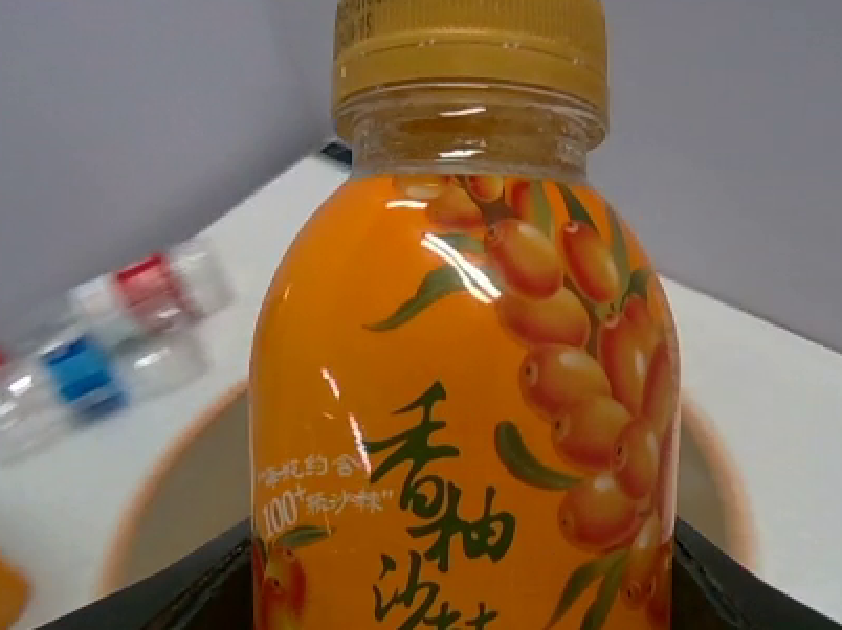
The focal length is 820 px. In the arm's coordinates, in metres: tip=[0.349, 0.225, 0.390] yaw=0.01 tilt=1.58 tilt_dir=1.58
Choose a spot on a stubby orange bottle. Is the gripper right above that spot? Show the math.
Stubby orange bottle: pixel (463, 465)
Going straight down, the gripper lands at: (470, 524)
Gap right in the picture ≈ 0.007 m
Gap up in the picture ≈ -0.023 m, after correcting for the viewing angle (in raw pixels, the point is above the landing spot)
Picture right, in the arm's axes = (cos(yaw), sin(yaw)) = (cos(0.01), sin(0.01)) = (1.000, 0.010)
Picture up, in the arm's axes = (-sin(yaw), cos(yaw)) = (-0.010, 1.000)
Move = gap right · picture right + gap up · picture up = 0.007 · (1.000, 0.010) + (-0.023) · (-0.010, 1.000) = (0.007, -0.023) m
New position = tip + move = (0.349, 0.225) + (0.007, -0.023) = (0.356, 0.202) m
Distance to move = √(0.007² + (-0.023)²) = 0.024 m
Lined up (within 0.02 m)? 0.024 ≥ 0.02, so no
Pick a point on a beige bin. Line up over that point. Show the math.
Beige bin: pixel (149, 497)
Going straight down, the gripper lands at: (470, 524)
Gap right in the picture ≈ -0.155 m
Gap up in the picture ≈ 0.110 m
Picture right, in the arm's axes = (cos(yaw), sin(yaw)) = (cos(0.01), sin(0.01)) = (1.000, 0.010)
Picture up, in the arm's axes = (-sin(yaw), cos(yaw)) = (-0.010, 1.000)
Move = gap right · picture right + gap up · picture up = -0.155 · (1.000, 0.010) + 0.110 · (-0.010, 1.000) = (-0.156, 0.108) m
New position = tip + move = (0.349, 0.225) + (-0.156, 0.108) = (0.193, 0.333) m
Distance to move = √((-0.156)² + 0.108²) = 0.190 m
Lined up before moving (within 0.02 m)? 0.190 ≥ 0.02, so no
